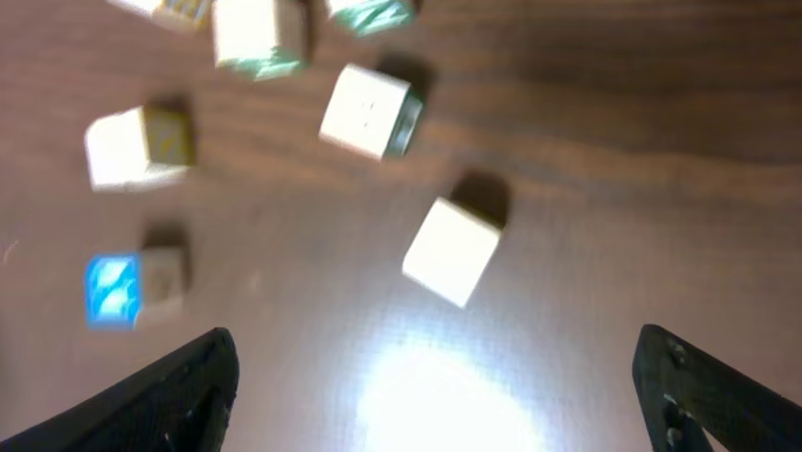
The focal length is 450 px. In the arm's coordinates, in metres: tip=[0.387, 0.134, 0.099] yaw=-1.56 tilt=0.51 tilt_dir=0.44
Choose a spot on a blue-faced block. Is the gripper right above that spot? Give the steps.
Blue-faced block: at (115, 289)
Where the gripper would land: (474, 298)
Offset right in the picture ≈ -0.175 m
Offset up in the picture ≈ -0.004 m
Picture right, in the arm's axes = (cos(yaw), sin(yaw)) = (cos(-1.56), sin(-1.56)) = (0.011, -1.000)
Picture up, in the arm's axes = (-sin(yaw), cos(yaw)) = (1.000, 0.011)
Move = offset right × picture right + offset up × picture up = -0.175 × (0.011, -1.000) + (-0.004) × (1.000, 0.011) = (-0.006, 0.175) m
New position = tip + move = (0.387, 0.134) + (-0.006, 0.175) = (0.381, 0.309) m
Length of the move = √((-0.006)² + 0.175²) = 0.175 m
Lined up (within 0.02 m)? 0.175 ≥ 0.02, so no
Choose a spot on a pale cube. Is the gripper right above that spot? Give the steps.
Pale cube: at (452, 249)
Where the gripper would land: (474, 298)
Offset right in the picture ≈ -0.009 m
Offset up in the picture ≈ 0.019 m
Picture right, in the arm's axes = (cos(yaw), sin(yaw)) = (cos(-1.56), sin(-1.56)) = (0.011, -1.000)
Picture up, in the arm's axes = (-sin(yaw), cos(yaw)) = (1.000, 0.011)
Move = offset right × picture right + offset up × picture up = -0.009 × (0.011, -1.000) + 0.019 × (1.000, 0.011) = (0.019, 0.009) m
New position = tip + move = (0.387, 0.134) + (0.019, 0.009) = (0.406, 0.143) m
Length of the move = √(0.019² + 0.009²) = 0.021 m
Lined up (within 0.02 m)? 0.021 ≥ 0.02, so no
